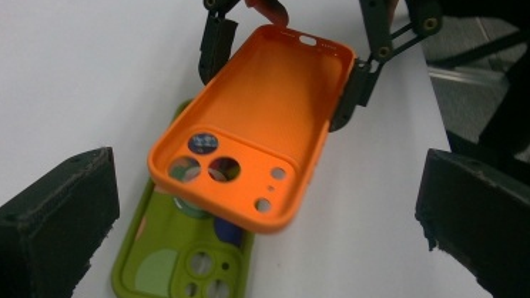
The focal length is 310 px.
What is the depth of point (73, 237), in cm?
6.5
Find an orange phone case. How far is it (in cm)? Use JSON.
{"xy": [258, 139], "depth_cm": 16.4}
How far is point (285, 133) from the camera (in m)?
0.17
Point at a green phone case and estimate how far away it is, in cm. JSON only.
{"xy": [183, 267], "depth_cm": 17.5}
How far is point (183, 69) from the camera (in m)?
0.29
